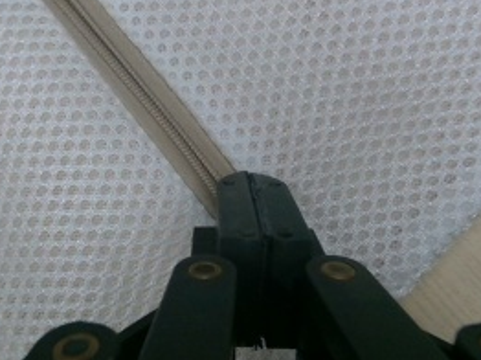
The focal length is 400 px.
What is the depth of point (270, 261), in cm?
7.7
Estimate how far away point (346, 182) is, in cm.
11.6
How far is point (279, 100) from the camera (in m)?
0.12
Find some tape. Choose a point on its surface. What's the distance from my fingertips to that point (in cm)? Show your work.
Where the fingertips would meet: at (245, 214), depth ≈ 11.2 cm
Tape: at (129, 74), depth ≈ 12.1 cm
Forward = object depth - fingertip depth = 12.1 - 11.2 = 0.9 cm
Right of the fingertips ≈ -3.5 cm
Down from the fingertips ≈ -4.2 cm
Straight-line distance = √(forward² + right² + down²) = √(0.9² + (-3.5)² + (-4.2)²) = 5.5 cm
